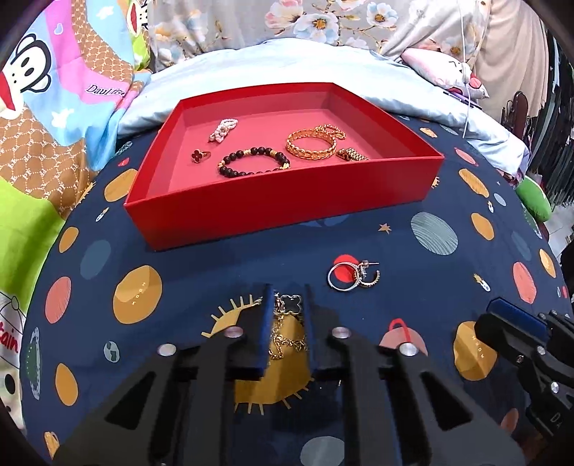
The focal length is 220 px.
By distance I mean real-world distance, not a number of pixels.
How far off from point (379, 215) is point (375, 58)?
43.46 inches

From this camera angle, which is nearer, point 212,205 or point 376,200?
point 212,205

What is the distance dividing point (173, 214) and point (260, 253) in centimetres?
6.3

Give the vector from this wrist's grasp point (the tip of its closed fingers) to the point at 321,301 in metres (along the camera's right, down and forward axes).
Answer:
(0.021, 0.006, -0.005)

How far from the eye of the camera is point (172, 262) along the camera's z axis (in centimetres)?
14.1

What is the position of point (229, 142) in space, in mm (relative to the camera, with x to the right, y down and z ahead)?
(-69, -109, 244)

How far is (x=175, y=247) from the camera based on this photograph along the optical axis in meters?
0.148

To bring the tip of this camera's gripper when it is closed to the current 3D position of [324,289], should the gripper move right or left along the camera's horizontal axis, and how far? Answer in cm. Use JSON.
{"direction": "right", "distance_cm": 2.3}

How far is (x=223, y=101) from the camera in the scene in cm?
27.3

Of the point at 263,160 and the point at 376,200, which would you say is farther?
the point at 263,160

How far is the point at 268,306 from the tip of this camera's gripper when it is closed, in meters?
0.034

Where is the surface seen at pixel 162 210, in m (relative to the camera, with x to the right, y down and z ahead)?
(-0.075, -0.014, 0.118)

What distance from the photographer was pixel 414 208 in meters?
0.174

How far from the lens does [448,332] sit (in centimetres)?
10.5

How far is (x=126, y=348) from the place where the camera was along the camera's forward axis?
0.321 feet

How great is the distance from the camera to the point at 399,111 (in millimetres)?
331

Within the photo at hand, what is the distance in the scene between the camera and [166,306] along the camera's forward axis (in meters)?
0.120

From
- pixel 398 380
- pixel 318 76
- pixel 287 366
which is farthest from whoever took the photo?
pixel 318 76

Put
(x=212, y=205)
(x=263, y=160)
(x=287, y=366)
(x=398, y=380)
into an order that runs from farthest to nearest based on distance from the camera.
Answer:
(x=263, y=160), (x=212, y=205), (x=287, y=366), (x=398, y=380)

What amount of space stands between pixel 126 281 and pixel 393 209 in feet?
0.725

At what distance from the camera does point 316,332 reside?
3.17 inches

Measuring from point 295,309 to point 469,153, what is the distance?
1.319ft

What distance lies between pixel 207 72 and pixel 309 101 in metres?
0.354

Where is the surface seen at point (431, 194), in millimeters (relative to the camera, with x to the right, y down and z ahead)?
(147, -40, 188)

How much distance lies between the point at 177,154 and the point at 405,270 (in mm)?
260

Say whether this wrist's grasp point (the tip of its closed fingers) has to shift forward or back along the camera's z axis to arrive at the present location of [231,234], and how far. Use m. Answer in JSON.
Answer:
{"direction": "forward", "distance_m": 0.022}
